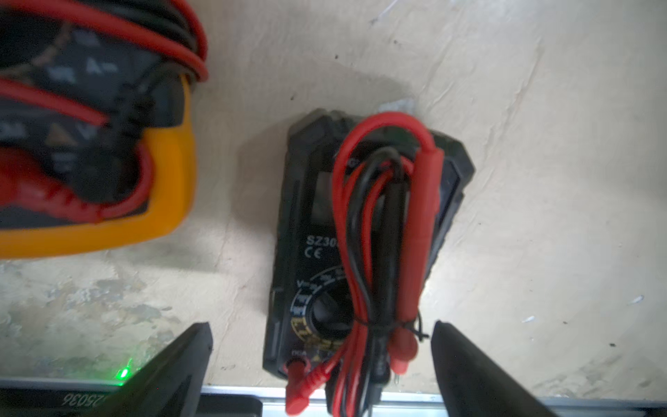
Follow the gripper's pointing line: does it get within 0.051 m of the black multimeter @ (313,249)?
yep
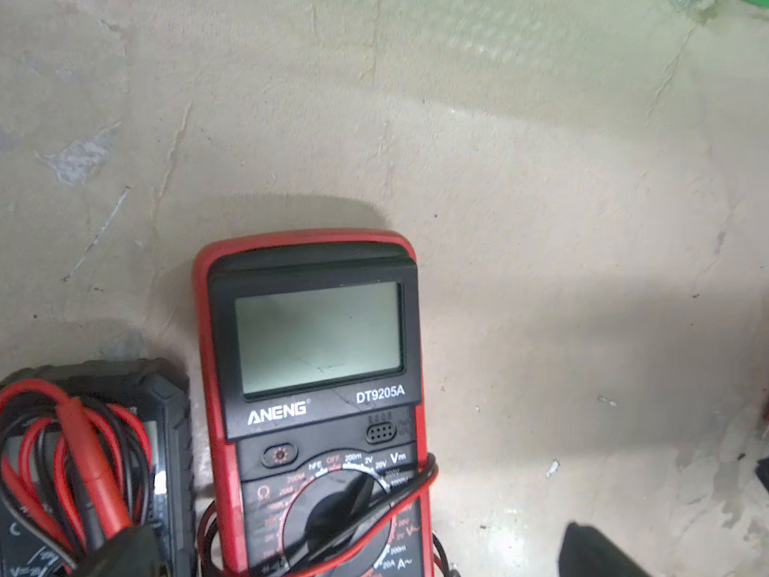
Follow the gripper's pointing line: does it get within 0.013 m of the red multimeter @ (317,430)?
nope
